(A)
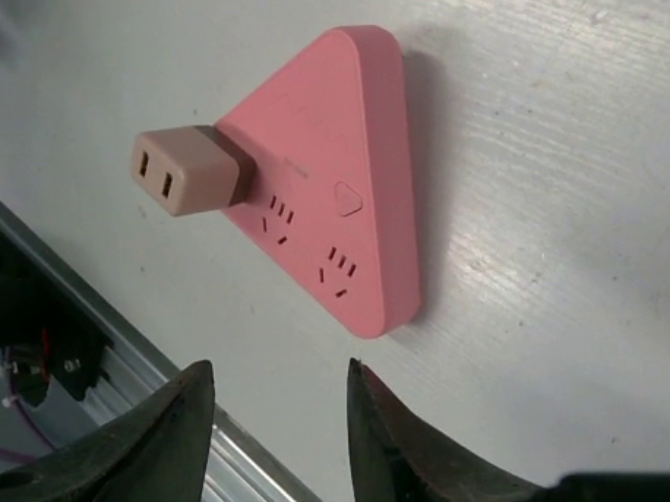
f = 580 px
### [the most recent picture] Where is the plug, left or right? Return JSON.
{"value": "left"}

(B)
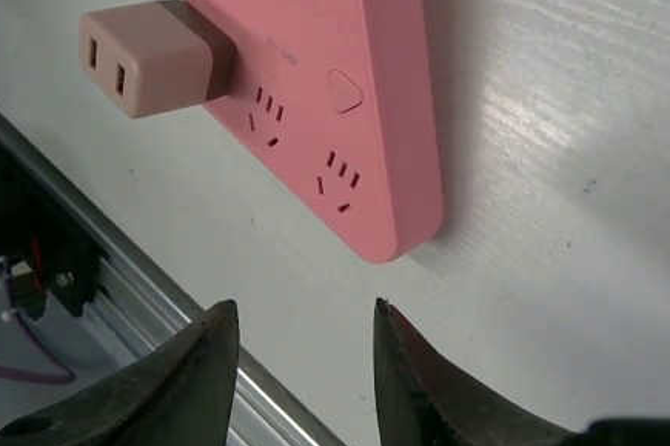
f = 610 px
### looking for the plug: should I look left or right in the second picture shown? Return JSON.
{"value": "left"}

